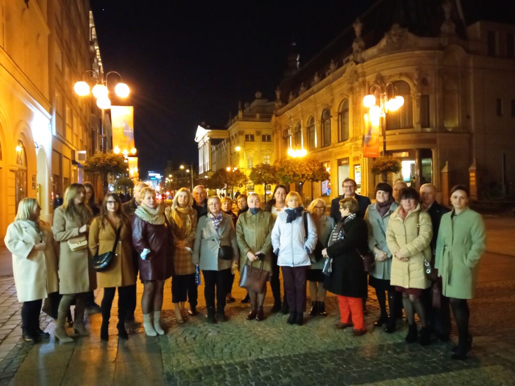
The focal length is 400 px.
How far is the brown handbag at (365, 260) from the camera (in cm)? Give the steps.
Edges: (359, 250), (367, 273)
True size ≈ 28.3 cm
Size in the image = √((367 − 359)² + (273 − 250)²) = 24 px
Depth = focal length × true size / size in the image = 400 × 28.3 / 24 = 471.7 cm
